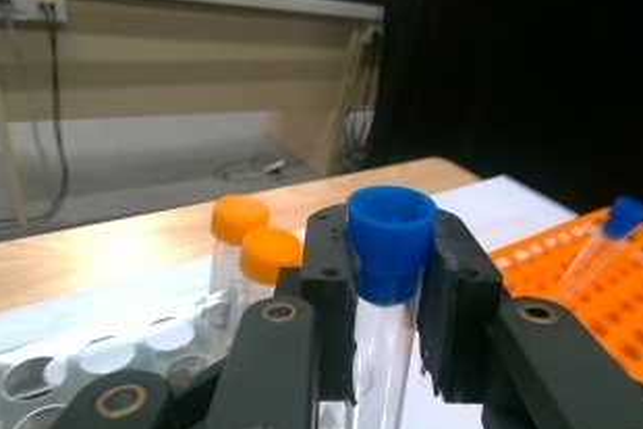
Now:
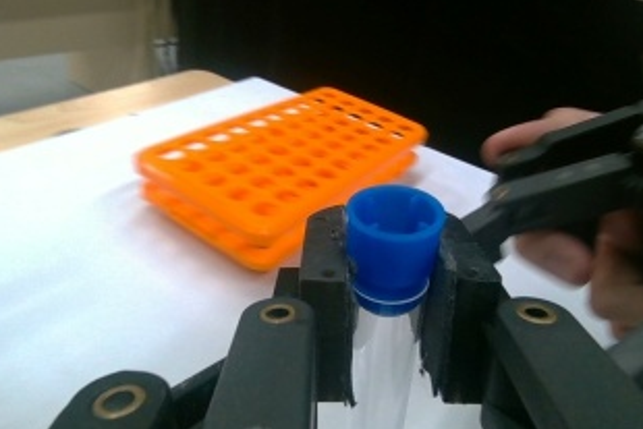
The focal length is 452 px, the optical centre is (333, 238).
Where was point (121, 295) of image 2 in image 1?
[438, 424]
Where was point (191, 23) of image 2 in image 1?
[393, 100]
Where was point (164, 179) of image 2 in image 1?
hidden
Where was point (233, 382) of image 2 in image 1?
on the gripper
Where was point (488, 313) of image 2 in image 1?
on the gripper
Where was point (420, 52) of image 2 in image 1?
[640, 160]
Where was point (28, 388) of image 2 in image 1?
out of view
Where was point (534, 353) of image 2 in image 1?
on the gripper
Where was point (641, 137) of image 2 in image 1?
out of view
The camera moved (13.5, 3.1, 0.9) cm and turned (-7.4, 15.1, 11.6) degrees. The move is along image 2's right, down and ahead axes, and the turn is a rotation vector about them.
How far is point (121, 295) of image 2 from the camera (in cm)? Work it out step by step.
In image 1: (438, 424)
Lens distortion: small
Corrected for the turn = (438, 424) rotated by (7.4, -15.1, -11.6) degrees = (343, 343)
Shift in x = 343 − 121 = 222 px
Pixels from centre = 343 − 333 = 10 px
Depth = (focal length × move right − pixels from centre × move ahead) ÷ shift = (452 × 13.5 − 10 × 0.9) ÷ 222 = (6102 − 9) ÷ 222 = 6093 ÷ 222 = 27.4 cm
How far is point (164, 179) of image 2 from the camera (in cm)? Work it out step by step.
In image 1: hidden, so can't triangulate
Estimated depth ≈ 29.9 cm
